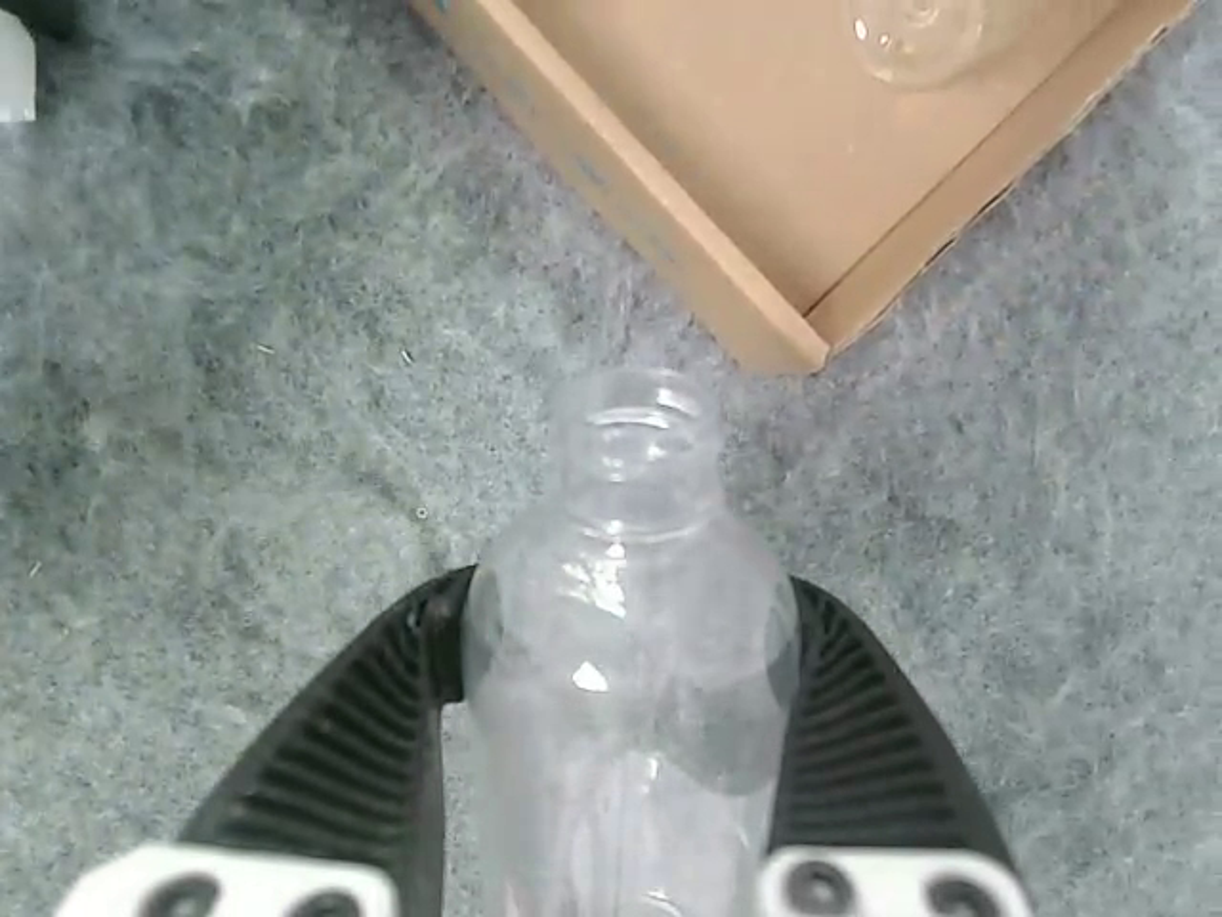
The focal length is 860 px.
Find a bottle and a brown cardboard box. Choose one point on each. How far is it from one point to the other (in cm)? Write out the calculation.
Bottle: at (592, 650), depth ≈ 11.6 cm
Brown cardboard box: at (787, 186), depth ≈ 22.9 cm
Gap across the image ≈ 10.9 cm
Depth gap = 22.9 − 11.6 = 11.3 cm
Distance = √(gap across the image² + depth gap²) = √(10.9² + 11.3²) = 15.7 cm
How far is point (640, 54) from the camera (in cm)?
22.3
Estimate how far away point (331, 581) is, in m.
0.22
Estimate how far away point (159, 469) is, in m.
0.21
